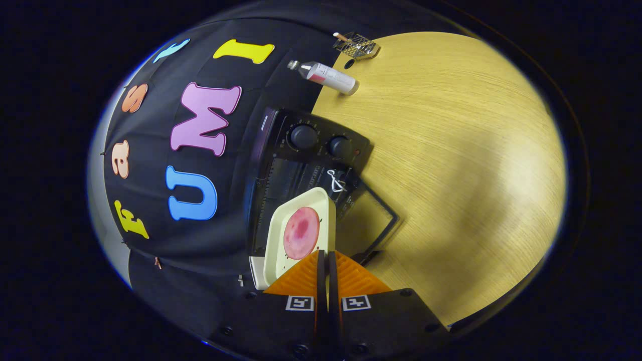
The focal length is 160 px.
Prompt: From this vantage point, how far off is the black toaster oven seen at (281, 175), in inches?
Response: 9.6

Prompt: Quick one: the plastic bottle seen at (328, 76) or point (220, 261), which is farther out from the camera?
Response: point (220, 261)

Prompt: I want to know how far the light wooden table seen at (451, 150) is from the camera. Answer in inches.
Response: 6.8

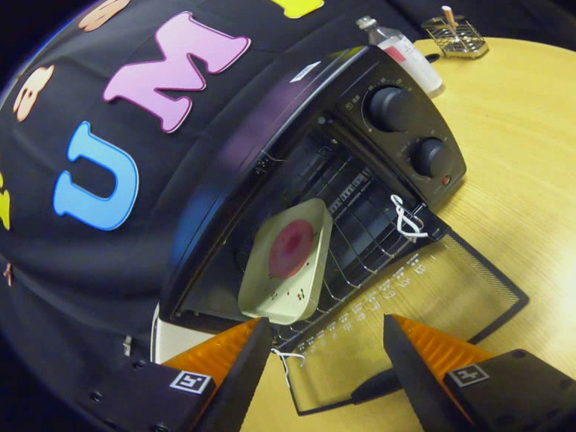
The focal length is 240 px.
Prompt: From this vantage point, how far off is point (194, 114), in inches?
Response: 23.1

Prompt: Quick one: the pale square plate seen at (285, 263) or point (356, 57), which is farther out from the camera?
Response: pale square plate seen at (285, 263)

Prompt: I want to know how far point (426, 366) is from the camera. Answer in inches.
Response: 2.8

